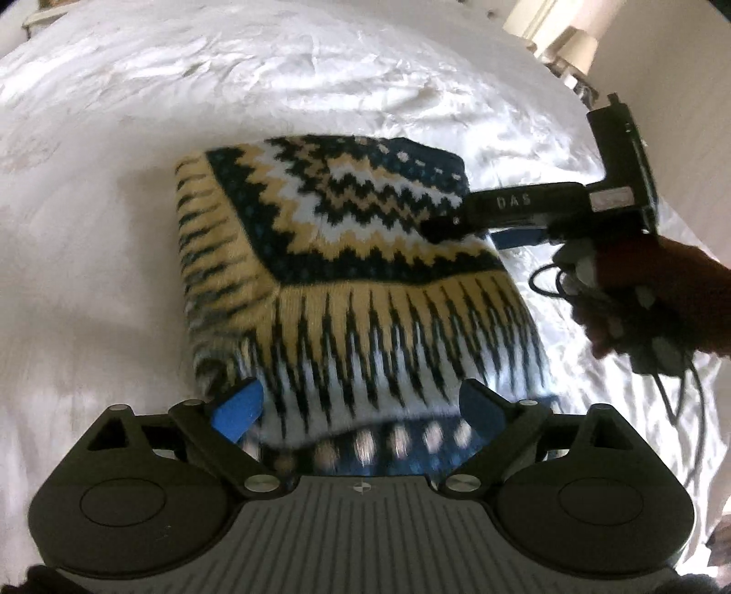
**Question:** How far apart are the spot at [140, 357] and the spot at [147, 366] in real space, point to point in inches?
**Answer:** Around 0.3 inches.

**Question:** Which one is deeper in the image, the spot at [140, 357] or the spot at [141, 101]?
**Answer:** The spot at [141, 101].

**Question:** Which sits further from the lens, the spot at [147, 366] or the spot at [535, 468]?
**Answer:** The spot at [147, 366].

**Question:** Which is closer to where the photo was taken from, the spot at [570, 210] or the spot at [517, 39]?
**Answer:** The spot at [570, 210].

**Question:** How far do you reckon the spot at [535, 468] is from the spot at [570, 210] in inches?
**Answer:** Around 7.2 inches.

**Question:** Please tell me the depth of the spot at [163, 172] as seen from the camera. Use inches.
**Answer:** Around 8.9 inches.

